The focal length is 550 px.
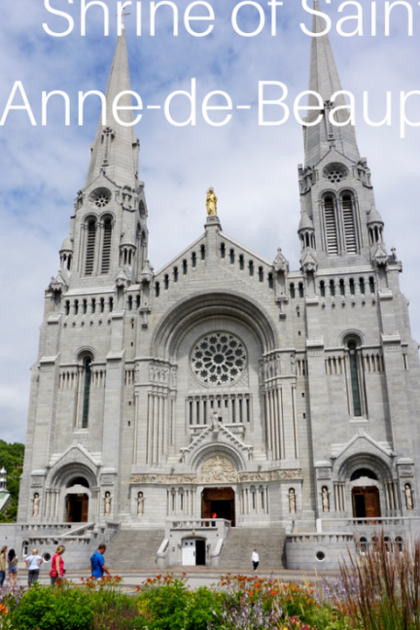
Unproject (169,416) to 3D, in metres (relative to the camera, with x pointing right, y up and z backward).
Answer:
(-2.79, -7.04, -37.87)

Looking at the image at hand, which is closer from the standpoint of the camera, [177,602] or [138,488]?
[177,602]

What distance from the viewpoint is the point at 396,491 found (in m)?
31.6

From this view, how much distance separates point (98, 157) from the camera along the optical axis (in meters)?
46.4

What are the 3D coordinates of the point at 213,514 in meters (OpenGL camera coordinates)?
(0.22, -13.03, -35.39)

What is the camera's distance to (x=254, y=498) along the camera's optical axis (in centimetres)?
3409

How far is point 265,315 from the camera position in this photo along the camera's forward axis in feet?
123

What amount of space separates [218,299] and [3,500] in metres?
45.2

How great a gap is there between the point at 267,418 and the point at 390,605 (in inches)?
1250

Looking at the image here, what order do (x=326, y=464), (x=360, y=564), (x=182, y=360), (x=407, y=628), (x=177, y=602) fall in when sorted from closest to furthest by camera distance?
(x=407, y=628)
(x=360, y=564)
(x=177, y=602)
(x=326, y=464)
(x=182, y=360)

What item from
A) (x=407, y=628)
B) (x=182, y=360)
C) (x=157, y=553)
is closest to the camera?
(x=407, y=628)

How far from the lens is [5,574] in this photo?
16.7 m

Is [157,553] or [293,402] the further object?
[293,402]

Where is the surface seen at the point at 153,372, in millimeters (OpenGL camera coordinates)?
(-3900, -3986, -37683)

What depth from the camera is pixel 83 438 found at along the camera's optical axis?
37.3m

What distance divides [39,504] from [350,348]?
74.4ft

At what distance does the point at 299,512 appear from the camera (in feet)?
106

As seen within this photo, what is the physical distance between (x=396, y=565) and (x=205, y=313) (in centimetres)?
3526

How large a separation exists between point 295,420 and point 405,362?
810cm

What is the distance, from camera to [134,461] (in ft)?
117

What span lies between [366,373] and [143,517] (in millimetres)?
16711

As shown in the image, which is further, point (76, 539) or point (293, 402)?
point (293, 402)

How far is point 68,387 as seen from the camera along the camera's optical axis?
38869 millimetres
